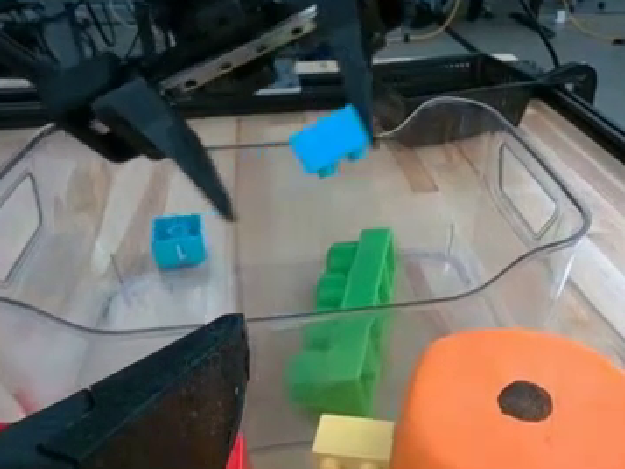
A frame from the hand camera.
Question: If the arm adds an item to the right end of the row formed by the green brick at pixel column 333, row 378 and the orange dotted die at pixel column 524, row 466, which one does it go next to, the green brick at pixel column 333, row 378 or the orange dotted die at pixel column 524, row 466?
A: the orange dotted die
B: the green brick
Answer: A

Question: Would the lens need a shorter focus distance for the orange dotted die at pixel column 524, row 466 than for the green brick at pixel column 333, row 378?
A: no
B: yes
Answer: B

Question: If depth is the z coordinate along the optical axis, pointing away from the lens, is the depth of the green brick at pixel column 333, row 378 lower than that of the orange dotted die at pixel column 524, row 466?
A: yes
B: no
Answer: B

